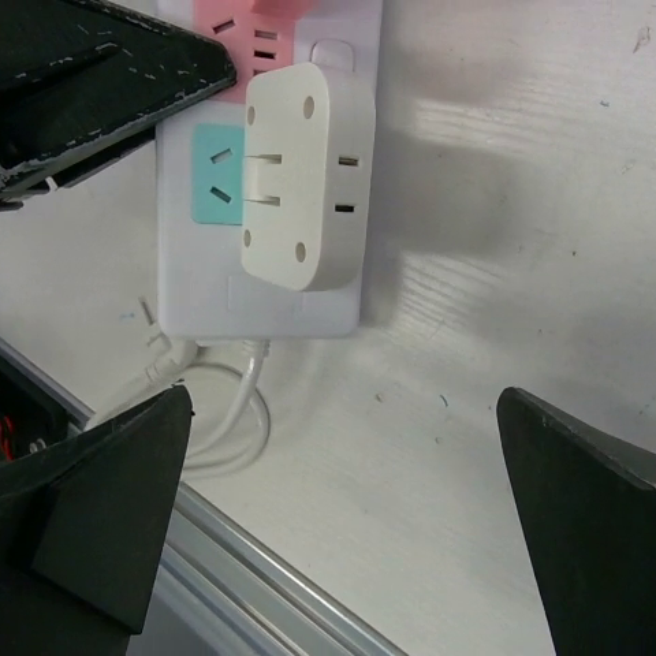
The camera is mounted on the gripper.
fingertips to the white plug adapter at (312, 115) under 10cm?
yes
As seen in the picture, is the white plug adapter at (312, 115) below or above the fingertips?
above
